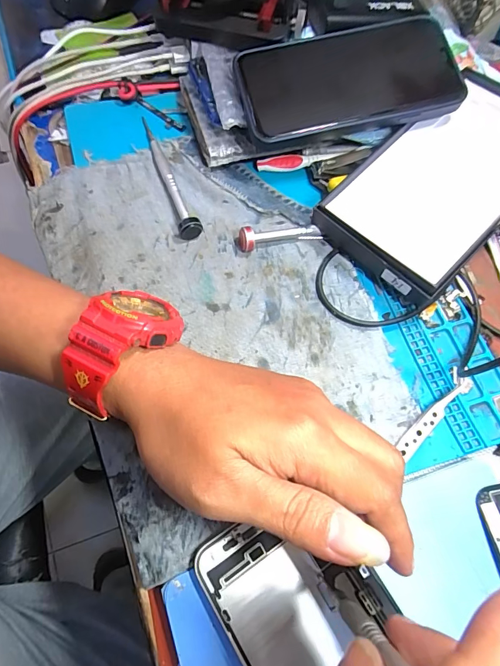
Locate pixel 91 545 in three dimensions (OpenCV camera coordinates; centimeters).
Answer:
(-38.3, 51.4, 89.8)

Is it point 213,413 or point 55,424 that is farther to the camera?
point 55,424

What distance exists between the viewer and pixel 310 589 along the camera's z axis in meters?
0.205

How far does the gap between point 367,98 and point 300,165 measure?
0.209 ft

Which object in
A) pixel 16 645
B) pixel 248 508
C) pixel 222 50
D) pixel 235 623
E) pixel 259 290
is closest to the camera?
pixel 248 508

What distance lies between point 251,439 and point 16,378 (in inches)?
15.57

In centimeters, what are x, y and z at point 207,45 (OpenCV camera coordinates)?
(-3.5, -23.5, 31.6)

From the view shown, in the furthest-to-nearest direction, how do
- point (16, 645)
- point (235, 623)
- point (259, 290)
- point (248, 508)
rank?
point (16, 645) → point (259, 290) → point (235, 623) → point (248, 508)

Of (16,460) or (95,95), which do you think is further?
(16,460)

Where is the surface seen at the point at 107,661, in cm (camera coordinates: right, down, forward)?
(-15.7, 36.1, 40.6)

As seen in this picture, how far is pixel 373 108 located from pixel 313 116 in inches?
1.72

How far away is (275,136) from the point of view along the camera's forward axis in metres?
0.274

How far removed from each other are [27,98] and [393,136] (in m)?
0.305

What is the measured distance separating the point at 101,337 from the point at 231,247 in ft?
0.457

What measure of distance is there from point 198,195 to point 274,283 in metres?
0.094

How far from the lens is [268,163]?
1.030 ft

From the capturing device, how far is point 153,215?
288 mm

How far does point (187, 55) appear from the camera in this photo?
0.336 m

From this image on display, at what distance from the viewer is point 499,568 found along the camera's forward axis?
0.221 metres

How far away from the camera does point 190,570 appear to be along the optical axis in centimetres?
20.3

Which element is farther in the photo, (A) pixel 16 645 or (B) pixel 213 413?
(A) pixel 16 645

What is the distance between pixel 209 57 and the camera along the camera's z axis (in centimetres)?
31.5

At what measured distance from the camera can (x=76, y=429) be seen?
455 millimetres
